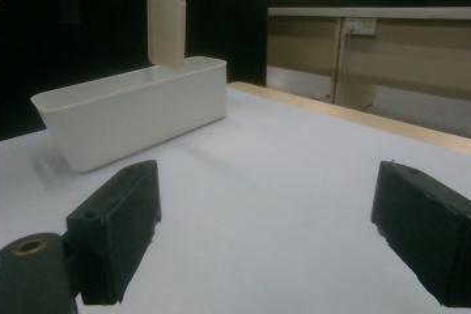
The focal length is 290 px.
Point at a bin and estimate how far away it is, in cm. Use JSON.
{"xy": [132, 109], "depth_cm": 38.3}
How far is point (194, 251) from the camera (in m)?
0.254
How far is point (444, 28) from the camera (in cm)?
131.7
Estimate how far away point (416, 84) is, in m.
1.497
